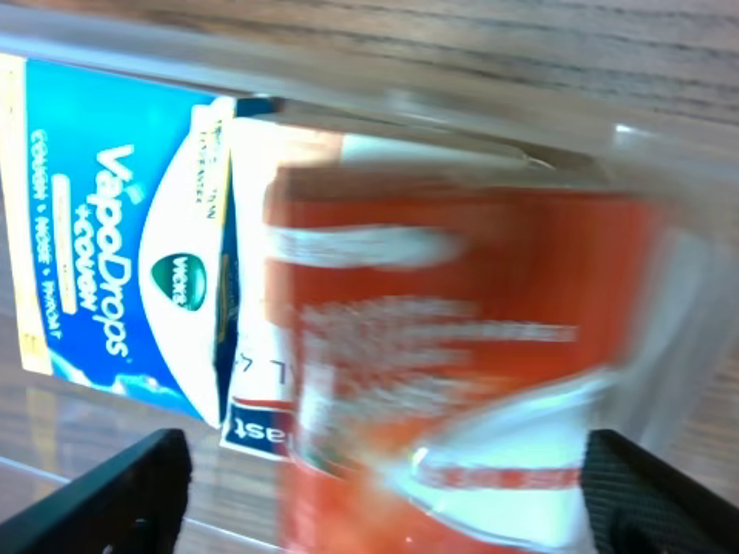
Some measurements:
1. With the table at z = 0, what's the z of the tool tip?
9.2 centimeters
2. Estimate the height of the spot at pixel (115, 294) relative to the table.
3.7 centimeters
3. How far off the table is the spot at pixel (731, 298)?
0.0 centimeters
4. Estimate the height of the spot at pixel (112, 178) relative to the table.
3.7 centimeters
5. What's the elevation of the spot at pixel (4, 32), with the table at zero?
0.0 centimeters
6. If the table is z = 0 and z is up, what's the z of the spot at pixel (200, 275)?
3.7 centimeters
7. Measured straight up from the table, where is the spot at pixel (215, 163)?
3.8 centimeters
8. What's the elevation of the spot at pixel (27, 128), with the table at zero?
3.7 centimeters
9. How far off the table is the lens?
16.8 centimeters
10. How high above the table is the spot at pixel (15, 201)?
3.7 centimeters
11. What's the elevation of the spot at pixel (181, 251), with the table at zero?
3.7 centimeters
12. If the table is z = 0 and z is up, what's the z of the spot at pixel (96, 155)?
3.8 centimeters
